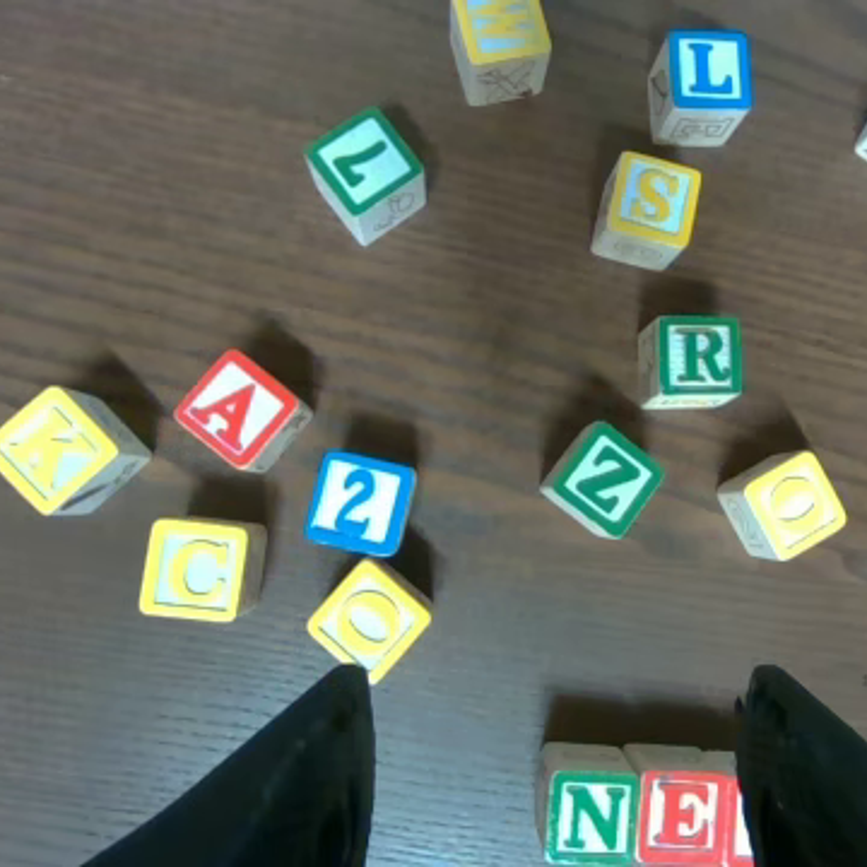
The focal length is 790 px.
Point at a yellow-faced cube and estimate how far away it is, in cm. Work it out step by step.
Pixel: (369, 622)
Opposite edges: (338, 659), (403, 581)
Size in pixels = √((403 - 338)² + (659 - 581)²) = 102 px
Physical size ≈ 3.2 cm
Distance = focal length · physical size / size in pixels = 790 · 3.2 / 102 = 24.8 cm
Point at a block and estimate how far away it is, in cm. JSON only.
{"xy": [66, 453], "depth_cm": 24.2}
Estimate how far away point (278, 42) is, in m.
0.294
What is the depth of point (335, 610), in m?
0.249
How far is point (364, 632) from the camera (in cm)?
25.0
